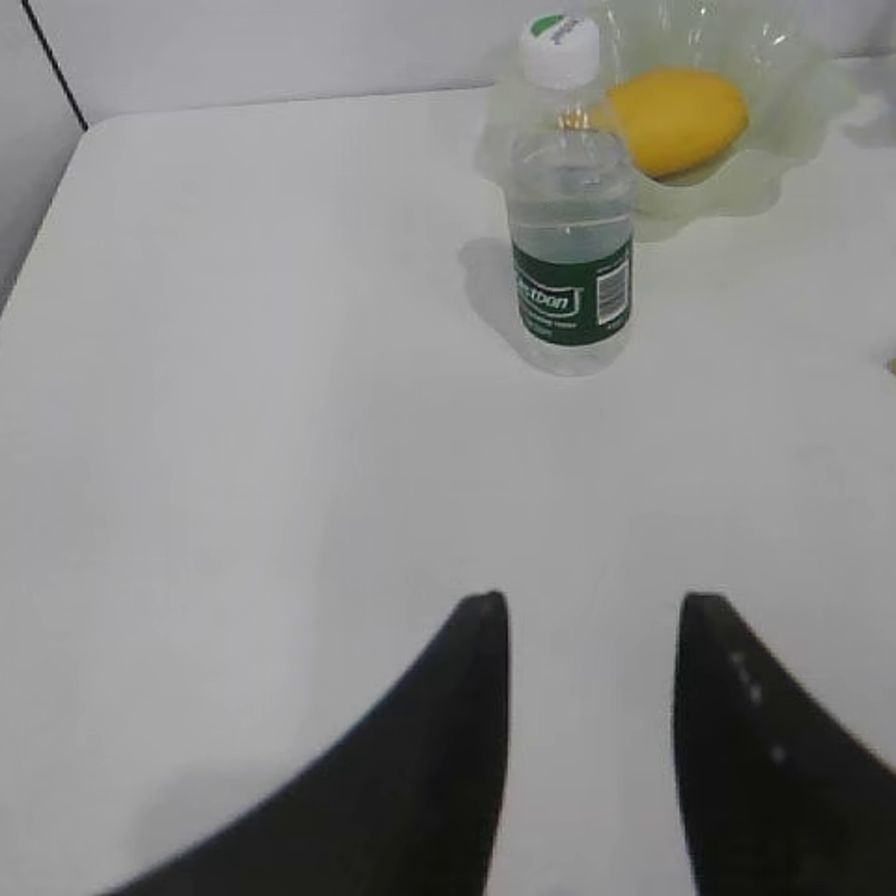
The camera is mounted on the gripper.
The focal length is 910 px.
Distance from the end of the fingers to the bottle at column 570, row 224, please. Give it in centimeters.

30.3 cm, roughly.

